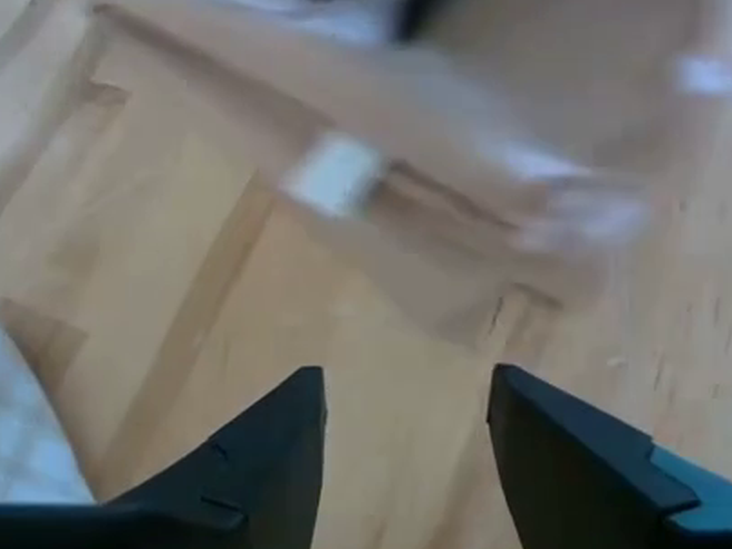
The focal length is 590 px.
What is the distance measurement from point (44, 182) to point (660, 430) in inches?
9.48

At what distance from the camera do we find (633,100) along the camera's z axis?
21.3 centimetres

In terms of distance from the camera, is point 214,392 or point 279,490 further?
point 214,392

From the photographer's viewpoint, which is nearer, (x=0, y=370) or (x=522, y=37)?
(x=0, y=370)

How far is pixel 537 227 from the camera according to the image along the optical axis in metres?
0.198

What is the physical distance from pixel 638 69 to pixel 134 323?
7.97 inches

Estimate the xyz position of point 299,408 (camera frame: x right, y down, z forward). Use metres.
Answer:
(-0.010, 0.020, 0.085)

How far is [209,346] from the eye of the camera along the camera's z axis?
196 mm

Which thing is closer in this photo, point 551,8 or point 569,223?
point 569,223

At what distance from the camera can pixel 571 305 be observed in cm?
18.6

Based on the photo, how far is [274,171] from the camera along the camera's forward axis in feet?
0.730

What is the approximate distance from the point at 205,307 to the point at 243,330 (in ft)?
0.057

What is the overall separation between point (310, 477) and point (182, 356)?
0.402 ft

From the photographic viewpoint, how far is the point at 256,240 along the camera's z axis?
0.693 ft

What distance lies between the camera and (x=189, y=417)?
0.187 metres

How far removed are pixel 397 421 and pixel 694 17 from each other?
184 millimetres

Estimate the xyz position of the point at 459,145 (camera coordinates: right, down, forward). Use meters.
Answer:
(0.033, -0.046, 0.216)

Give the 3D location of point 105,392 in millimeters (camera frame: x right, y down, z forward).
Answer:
(-89, 40, 194)

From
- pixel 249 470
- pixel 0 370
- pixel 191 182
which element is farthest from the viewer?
pixel 191 182

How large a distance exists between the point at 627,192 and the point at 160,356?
6.55 inches

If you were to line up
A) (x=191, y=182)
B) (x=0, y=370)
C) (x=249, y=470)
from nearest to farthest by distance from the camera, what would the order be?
(x=249, y=470), (x=0, y=370), (x=191, y=182)

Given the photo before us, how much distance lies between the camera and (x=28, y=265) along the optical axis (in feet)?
0.724

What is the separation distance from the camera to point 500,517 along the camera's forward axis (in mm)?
163
